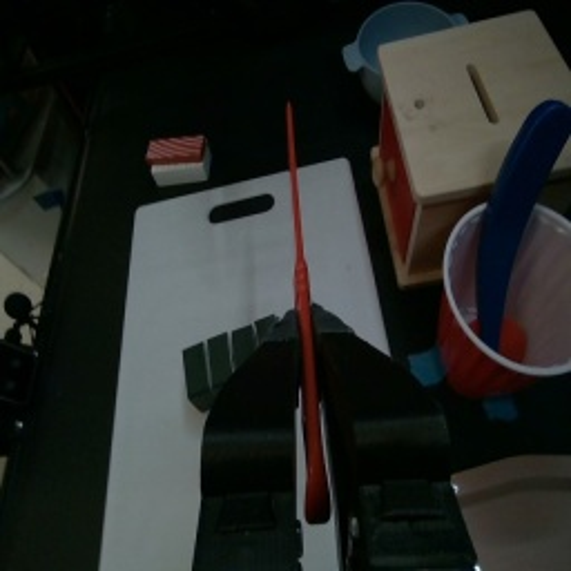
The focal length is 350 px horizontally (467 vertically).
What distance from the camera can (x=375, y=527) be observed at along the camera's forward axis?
0.068m

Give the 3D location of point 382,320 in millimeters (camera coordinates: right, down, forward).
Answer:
(94, 25, 347)

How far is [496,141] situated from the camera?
28.0 cm

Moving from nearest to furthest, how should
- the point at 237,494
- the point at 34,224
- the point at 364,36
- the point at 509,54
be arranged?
the point at 237,494 → the point at 509,54 → the point at 364,36 → the point at 34,224

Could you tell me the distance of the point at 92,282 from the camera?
1.356ft

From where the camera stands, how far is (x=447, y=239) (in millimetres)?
312

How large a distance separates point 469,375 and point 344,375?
21.6 cm

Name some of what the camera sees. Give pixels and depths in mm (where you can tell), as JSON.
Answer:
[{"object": "white cutting board", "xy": [192, 291], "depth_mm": 389}, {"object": "dark green sushi roll", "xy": [244, 344], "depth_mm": 313}, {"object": "red knife", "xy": [297, 246]}, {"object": "blue knife", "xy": [531, 170], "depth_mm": 231}]

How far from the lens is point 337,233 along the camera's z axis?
0.396 m

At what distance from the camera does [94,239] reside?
441 mm

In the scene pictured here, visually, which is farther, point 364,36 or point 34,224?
point 34,224

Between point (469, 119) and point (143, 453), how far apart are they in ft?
1.195

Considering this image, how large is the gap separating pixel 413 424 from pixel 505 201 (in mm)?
220

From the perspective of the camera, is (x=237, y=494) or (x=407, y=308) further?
(x=407, y=308)

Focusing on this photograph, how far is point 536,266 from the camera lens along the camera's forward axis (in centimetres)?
26.6

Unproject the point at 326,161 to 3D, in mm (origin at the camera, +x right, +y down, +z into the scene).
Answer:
(50, -119, 445)

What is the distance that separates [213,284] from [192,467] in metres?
0.146

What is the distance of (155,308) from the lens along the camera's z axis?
0.386m
